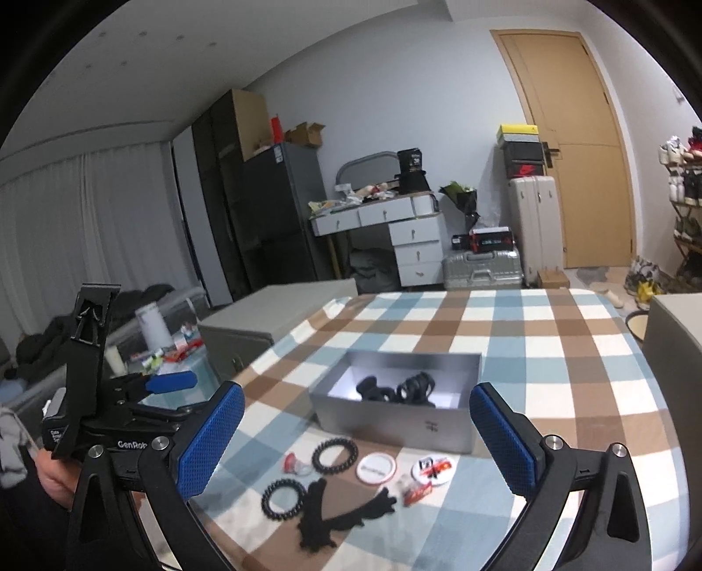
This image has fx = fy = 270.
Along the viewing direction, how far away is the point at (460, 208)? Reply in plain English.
The camera sees the point at (460, 208) at a depth of 1.8 m.
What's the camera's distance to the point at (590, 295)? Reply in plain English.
The distance between the lens and the point at (590, 295) is 0.4 m.
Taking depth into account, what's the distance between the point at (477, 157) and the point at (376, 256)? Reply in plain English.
Between the point at (477, 157) and the point at (376, 256), the distance is 1.2 m.
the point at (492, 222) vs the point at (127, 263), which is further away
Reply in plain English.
Of the point at (492, 222) and the point at (127, 263), the one sitting further away is the point at (127, 263).
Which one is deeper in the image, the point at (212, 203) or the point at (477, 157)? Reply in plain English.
Out of the point at (477, 157) and the point at (212, 203), the one further from the camera is the point at (212, 203).
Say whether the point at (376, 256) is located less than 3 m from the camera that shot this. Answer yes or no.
yes
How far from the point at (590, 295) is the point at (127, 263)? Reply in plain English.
distance from the point at (127, 263) to the point at (590, 295) is roughly 3.7 m
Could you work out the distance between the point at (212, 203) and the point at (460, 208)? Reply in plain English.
The vector from the point at (212, 203) to the point at (460, 208) has a length of 2.5 m.
